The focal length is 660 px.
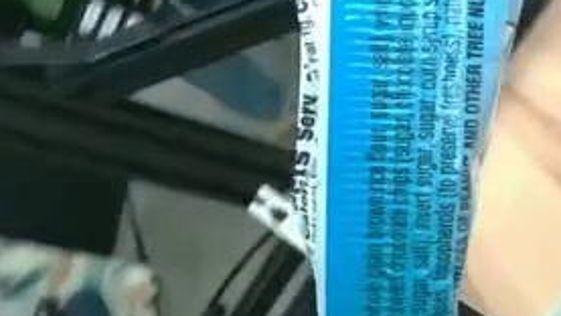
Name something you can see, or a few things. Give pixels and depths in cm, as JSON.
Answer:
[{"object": "blue-wrapped bar", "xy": [389, 163], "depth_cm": 7.4}]

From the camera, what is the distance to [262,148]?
40.0 centimetres

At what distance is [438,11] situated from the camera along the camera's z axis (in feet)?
0.240

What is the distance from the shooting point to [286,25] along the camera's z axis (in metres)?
0.346

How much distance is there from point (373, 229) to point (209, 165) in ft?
1.024

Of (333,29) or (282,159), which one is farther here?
(282,159)

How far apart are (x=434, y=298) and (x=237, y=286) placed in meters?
0.509

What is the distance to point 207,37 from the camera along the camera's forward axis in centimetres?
34.0

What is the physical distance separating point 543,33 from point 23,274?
284.8 cm

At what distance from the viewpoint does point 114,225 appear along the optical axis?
10.359 feet

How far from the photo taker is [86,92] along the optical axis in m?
0.334

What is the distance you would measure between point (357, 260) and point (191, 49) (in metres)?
0.277

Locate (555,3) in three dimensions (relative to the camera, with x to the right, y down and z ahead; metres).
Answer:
(0.162, -0.091, 0.385)

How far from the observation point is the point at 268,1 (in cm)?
34.0

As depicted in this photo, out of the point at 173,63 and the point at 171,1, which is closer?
the point at 173,63

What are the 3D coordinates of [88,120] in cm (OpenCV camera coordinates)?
(-9.5, -1.8, 33.9)

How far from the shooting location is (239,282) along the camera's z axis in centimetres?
57.4

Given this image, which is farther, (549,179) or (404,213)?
(549,179)
